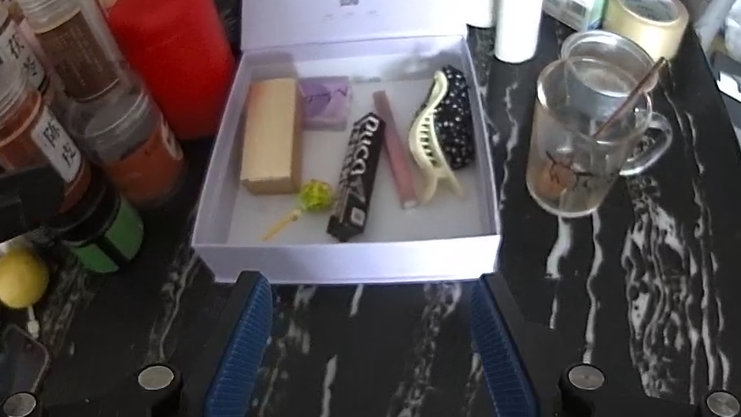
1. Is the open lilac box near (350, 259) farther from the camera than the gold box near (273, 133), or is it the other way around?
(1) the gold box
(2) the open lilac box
1
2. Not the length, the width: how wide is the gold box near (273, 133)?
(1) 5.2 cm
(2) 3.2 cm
1
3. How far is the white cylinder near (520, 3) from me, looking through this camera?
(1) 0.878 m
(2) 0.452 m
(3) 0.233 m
2
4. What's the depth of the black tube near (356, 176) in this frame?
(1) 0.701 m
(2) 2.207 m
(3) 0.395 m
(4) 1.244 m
3
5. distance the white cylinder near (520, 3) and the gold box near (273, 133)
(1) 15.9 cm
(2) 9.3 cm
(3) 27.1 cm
3
